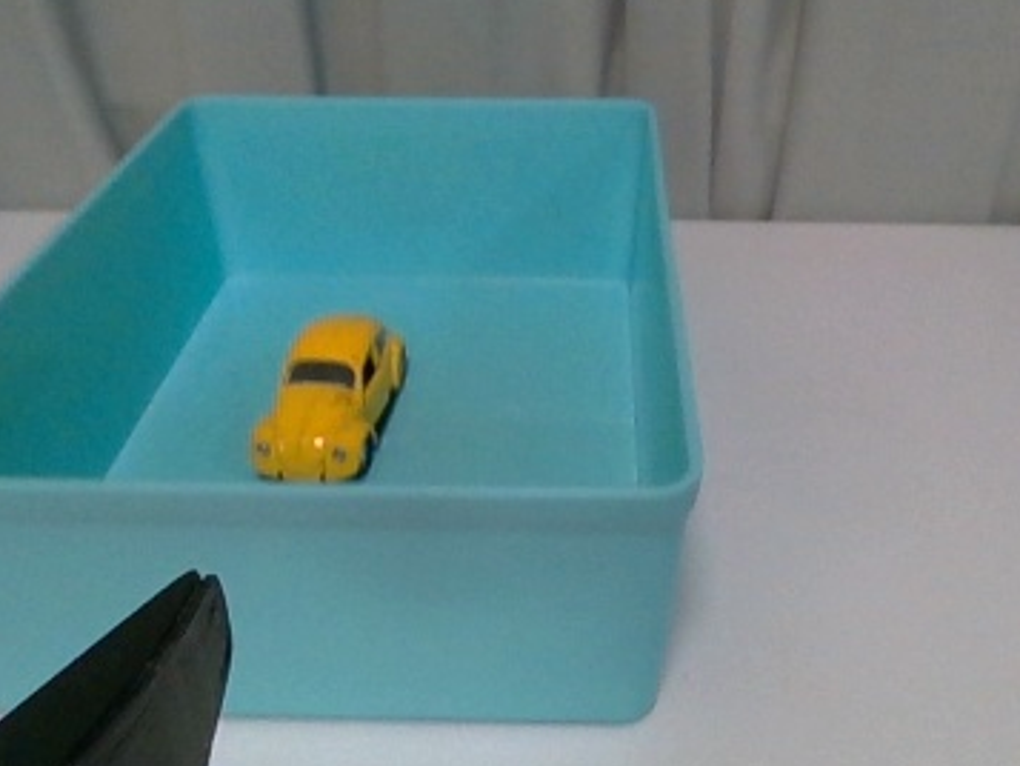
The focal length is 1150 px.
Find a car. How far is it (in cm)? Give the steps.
Position in the image: (330, 395)
Opposite edges: (280, 382), (380, 424)
Size in pixels = √((380 - 280)² + (424 - 382)²) = 108 px
True size ≈ 4.5 cm
Depth = focal length × true size / size in pixels = 1150 × 4.5 / 108 = 47.9 cm
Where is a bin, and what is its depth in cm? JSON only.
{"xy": [370, 615], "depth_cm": 34.2}
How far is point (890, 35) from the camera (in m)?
0.61
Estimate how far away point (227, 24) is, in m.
0.60
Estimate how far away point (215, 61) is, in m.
0.61
